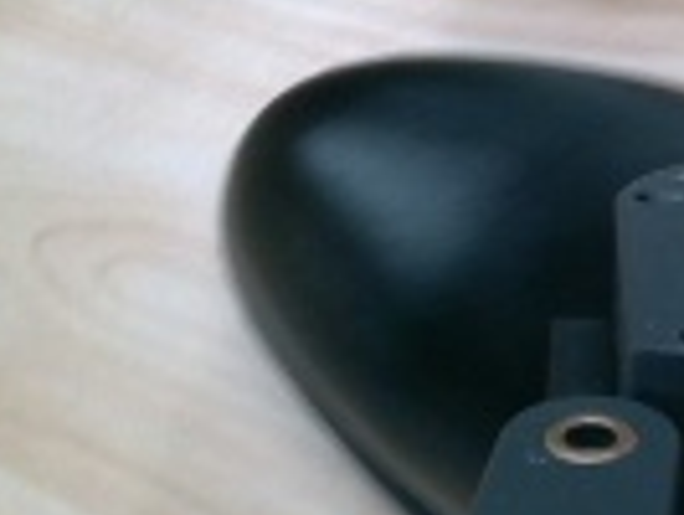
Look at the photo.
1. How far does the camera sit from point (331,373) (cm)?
19.8
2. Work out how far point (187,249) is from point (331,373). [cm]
7.7
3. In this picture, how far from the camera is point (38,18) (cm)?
32.4
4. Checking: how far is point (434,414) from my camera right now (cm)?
17.9
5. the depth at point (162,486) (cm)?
24.0
